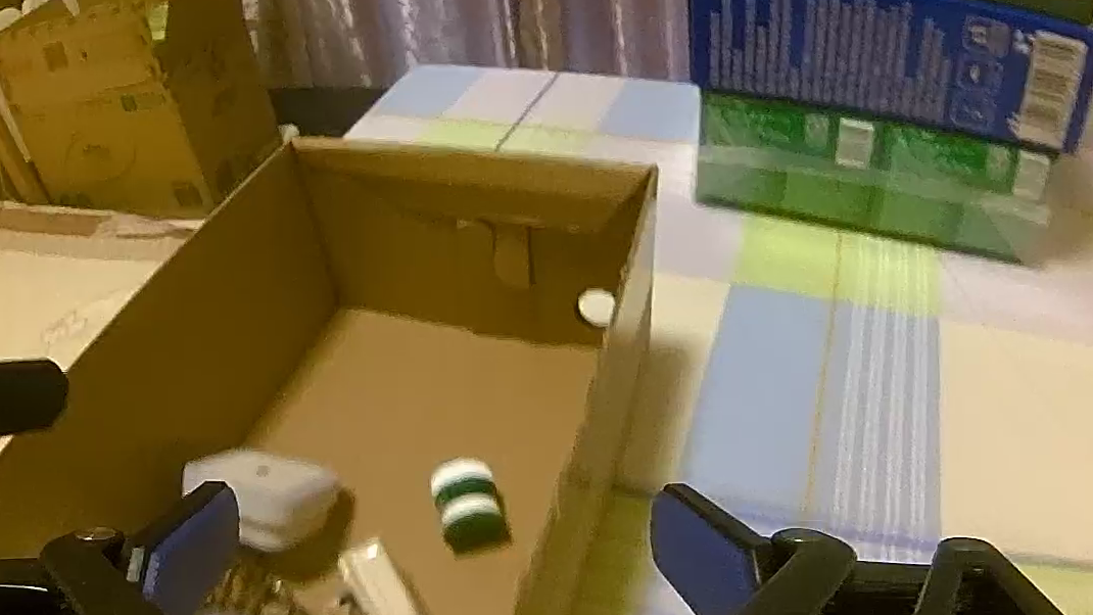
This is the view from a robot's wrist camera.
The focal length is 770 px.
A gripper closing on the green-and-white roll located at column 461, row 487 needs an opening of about 31mm.
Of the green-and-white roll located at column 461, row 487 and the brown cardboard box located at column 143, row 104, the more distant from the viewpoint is the brown cardboard box.
